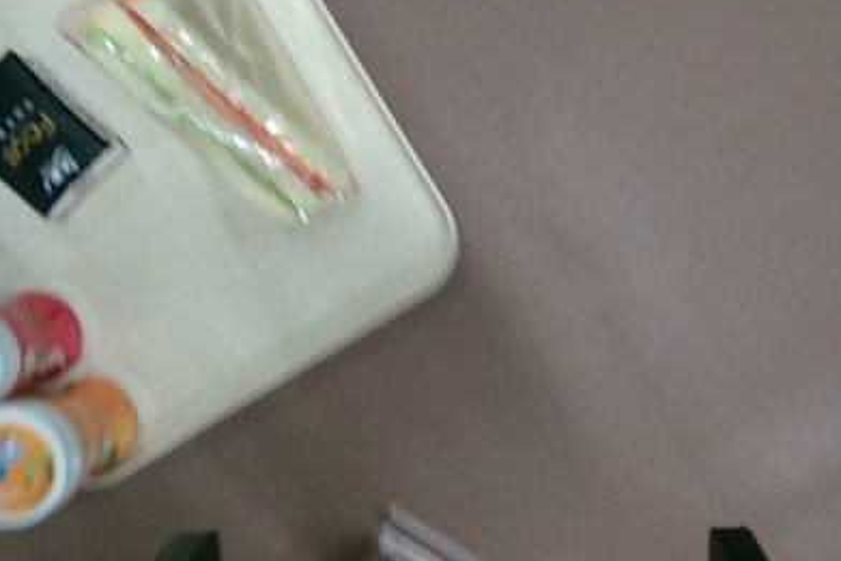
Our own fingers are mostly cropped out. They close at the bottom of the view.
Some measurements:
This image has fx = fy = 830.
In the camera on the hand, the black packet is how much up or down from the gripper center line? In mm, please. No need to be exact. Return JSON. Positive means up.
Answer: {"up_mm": 86}
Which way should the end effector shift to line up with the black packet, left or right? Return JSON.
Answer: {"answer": "left"}
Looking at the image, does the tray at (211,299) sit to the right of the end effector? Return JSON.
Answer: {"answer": false}
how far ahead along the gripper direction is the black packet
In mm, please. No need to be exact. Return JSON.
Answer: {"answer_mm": 277}
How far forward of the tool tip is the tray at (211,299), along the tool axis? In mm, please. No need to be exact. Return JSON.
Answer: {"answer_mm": 303}
